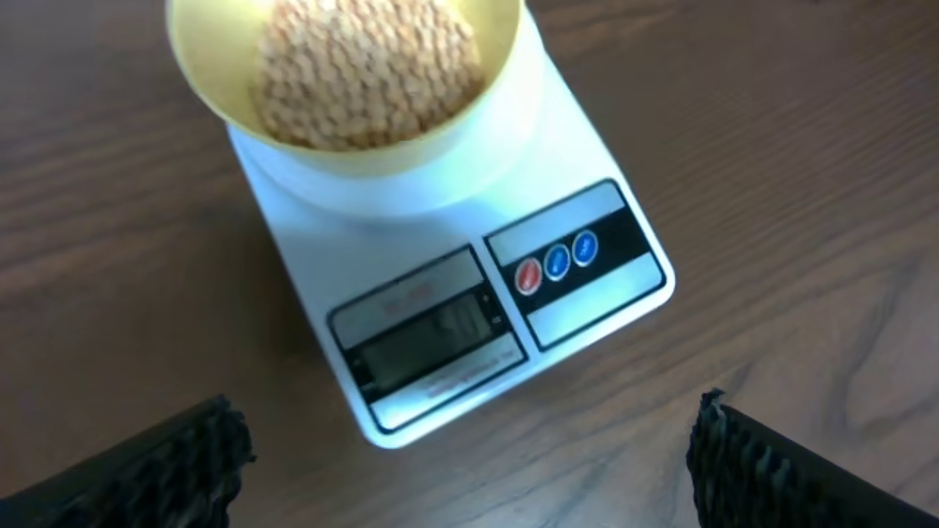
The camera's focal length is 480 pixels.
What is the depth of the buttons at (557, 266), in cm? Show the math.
Physical size ≈ 1.6 cm
Opposite edges: (557, 244), (557, 280)
Size in the image = 280 - 244 = 36 px
Depth = focal length · physical size / size in the image = 480 · 1.6 / 36 = 21.3 cm
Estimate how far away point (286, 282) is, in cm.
21.7
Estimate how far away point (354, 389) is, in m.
0.19
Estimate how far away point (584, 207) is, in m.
0.21
